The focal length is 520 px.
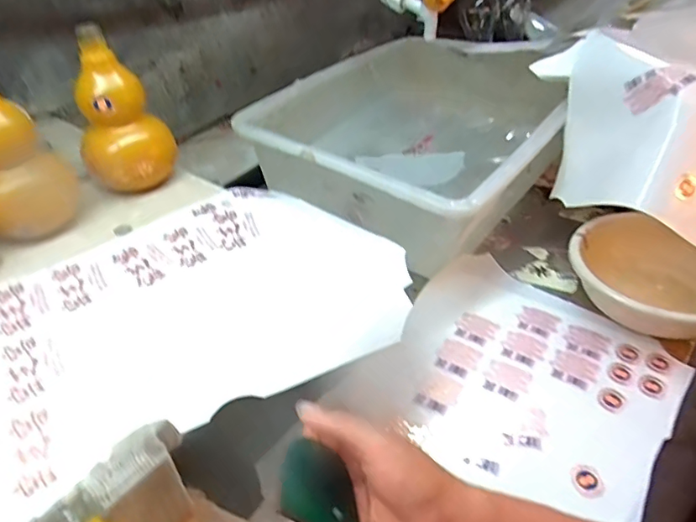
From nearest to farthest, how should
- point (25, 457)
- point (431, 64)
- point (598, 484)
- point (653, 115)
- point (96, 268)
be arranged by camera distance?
point (25, 457), point (598, 484), point (96, 268), point (653, 115), point (431, 64)

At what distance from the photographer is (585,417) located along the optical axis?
50.2 cm

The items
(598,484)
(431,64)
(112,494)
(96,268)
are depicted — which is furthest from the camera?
(431,64)

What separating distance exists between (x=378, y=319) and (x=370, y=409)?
10.8 centimetres

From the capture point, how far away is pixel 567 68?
66.9cm

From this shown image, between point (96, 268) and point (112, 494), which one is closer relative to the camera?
point (112, 494)

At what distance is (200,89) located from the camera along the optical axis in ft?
3.20

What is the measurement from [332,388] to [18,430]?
10.72 inches

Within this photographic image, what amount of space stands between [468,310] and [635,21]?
67.2 centimetres

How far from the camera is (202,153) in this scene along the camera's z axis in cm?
97.1

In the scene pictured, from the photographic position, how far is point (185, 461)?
0.56 m

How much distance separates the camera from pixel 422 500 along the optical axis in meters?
0.31

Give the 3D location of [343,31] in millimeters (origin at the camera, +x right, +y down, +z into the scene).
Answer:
(-9, -515, 1167)

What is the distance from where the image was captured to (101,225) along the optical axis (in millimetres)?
566

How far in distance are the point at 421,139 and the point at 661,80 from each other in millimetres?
309

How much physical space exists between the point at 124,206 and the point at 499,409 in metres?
0.46

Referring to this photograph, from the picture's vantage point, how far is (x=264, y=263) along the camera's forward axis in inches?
19.89

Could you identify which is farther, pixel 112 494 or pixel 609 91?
pixel 609 91

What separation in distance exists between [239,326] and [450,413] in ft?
0.74

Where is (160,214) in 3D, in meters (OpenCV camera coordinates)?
(-0.208, -0.052, 0.577)

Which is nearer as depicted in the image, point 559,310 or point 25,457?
point 25,457

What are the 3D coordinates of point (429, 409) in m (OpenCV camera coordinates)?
(0.081, 0.148, 0.518)

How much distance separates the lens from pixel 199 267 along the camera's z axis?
0.51 m
